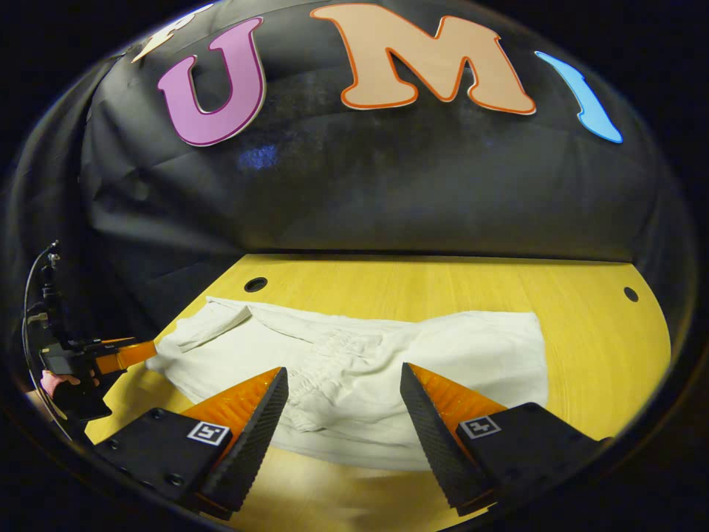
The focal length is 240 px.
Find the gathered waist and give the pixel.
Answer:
[332, 361]

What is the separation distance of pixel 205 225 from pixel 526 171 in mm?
740

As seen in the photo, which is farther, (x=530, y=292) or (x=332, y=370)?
(x=530, y=292)

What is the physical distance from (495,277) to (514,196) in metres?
0.181

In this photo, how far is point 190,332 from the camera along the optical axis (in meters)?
0.367

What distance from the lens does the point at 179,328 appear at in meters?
0.380

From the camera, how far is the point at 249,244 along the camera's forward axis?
556 millimetres

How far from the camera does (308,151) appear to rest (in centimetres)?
36.8

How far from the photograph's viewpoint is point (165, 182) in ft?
1.380

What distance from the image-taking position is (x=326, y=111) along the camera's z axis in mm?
310

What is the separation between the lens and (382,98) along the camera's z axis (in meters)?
0.280

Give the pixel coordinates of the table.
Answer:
(591, 347)

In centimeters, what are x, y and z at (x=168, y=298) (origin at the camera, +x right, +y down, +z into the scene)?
(-67.6, 13.2, 65.4)

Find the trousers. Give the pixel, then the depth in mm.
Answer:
(457, 370), 186 mm

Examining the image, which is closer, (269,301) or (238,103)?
(238,103)

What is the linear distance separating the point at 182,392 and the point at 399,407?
0.324 meters

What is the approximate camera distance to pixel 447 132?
0.309m

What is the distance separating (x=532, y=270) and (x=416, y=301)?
10.99 inches

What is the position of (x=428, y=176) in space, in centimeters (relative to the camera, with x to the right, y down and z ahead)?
(13.0, -17.7, 36.9)

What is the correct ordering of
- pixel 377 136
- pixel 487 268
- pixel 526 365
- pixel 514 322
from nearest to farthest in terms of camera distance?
pixel 526 365 → pixel 514 322 → pixel 377 136 → pixel 487 268
